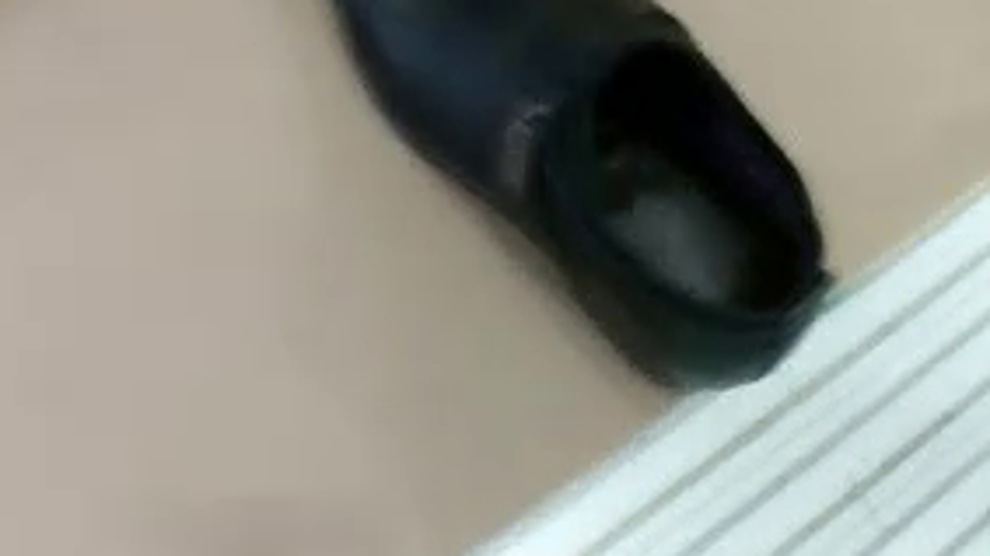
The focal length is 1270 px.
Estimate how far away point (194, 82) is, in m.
0.468
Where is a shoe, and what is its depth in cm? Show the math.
Pixel: (519, 64)
Edge pixels: (465, 188), (645, 2)
Size in pixels = sqrt((645 - 465)**2 + (188 - 2)**2) = 259 px
Real size ~ 9.5 cm
Distance from the camera = focal length * real size / size in pixels = 1270 * 9.5 / 259 = 46.6 cm
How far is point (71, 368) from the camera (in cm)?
44.5
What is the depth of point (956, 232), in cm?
69.6
